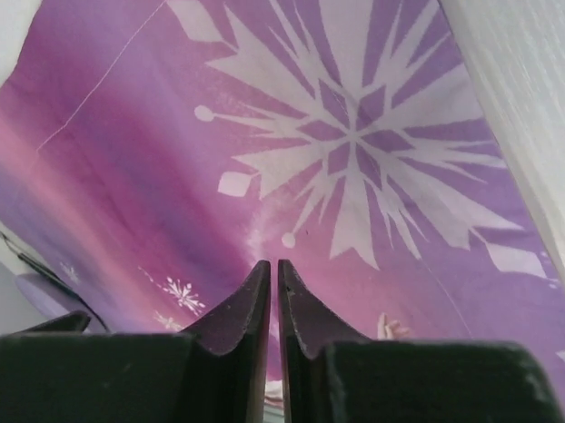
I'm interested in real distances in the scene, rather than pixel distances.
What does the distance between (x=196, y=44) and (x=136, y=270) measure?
0.847ft

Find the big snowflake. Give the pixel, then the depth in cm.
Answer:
(355,132), 14.6 cm

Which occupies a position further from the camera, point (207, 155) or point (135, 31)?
point (207, 155)

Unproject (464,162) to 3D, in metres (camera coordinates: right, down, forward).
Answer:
(0.068, -0.018, 0.132)

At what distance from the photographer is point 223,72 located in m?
0.159

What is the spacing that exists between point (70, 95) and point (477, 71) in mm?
230

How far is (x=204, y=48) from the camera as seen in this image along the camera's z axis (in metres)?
0.157

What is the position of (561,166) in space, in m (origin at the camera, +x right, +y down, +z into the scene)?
(0.093, -0.015, 0.117)

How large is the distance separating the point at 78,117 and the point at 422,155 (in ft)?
0.717

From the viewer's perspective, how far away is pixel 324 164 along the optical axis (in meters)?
0.163

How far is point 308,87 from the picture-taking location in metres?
0.144

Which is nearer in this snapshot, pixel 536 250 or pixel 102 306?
pixel 536 250

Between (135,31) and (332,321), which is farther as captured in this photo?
(135,31)

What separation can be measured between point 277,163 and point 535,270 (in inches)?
4.76

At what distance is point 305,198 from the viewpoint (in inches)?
7.15

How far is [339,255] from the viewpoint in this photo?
19.8 cm

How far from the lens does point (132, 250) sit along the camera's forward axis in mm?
324

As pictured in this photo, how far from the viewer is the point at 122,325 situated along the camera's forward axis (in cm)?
50.9
